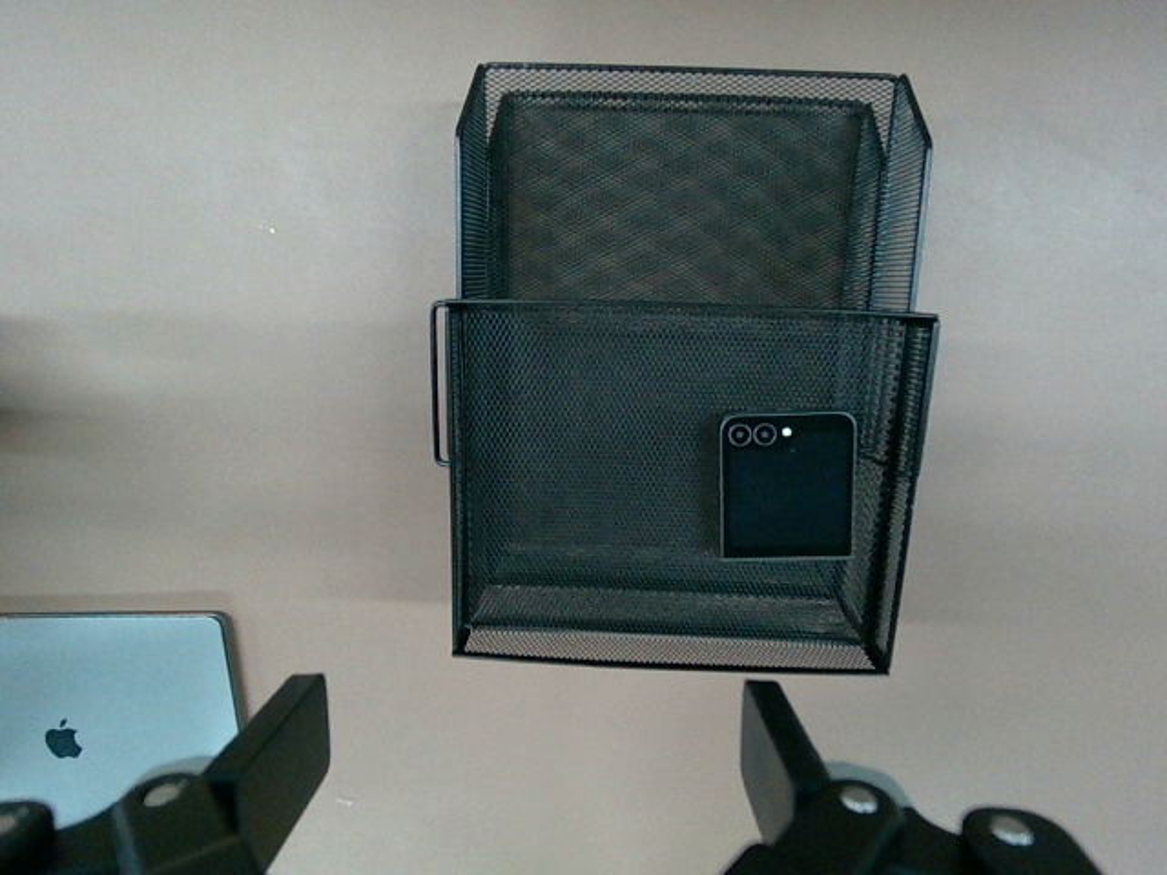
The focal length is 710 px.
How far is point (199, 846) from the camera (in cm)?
9.4
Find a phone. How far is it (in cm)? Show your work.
Pixel: (788, 463)
Endpoints: (788, 412), (788, 556)
Span in the image = 556 - 412 = 144 px
Actual span: about 7.9 cm
Distance = focal length * actual span / span in the image = 710 * 7.9 / 144 = 39.0 cm
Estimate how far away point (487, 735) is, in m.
0.588
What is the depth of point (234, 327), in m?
0.518
